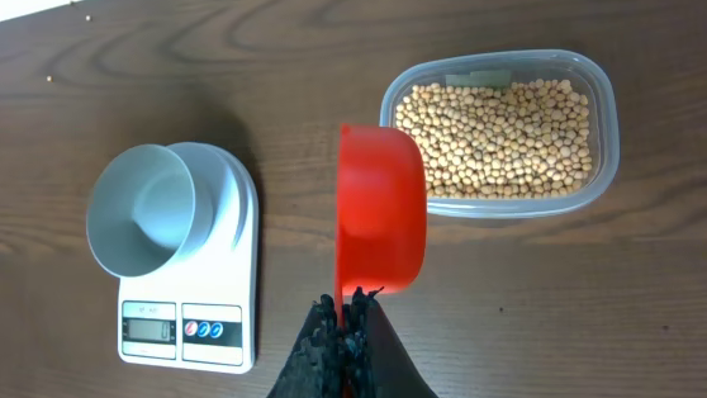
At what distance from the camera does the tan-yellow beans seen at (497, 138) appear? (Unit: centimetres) 31.2
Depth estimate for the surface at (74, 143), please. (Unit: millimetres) 502
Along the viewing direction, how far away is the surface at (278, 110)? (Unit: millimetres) 429
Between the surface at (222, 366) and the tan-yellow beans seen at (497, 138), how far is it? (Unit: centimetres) 31.4
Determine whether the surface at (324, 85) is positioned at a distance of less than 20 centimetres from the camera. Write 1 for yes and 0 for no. 0
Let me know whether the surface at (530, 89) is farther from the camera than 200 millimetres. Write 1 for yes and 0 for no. 1
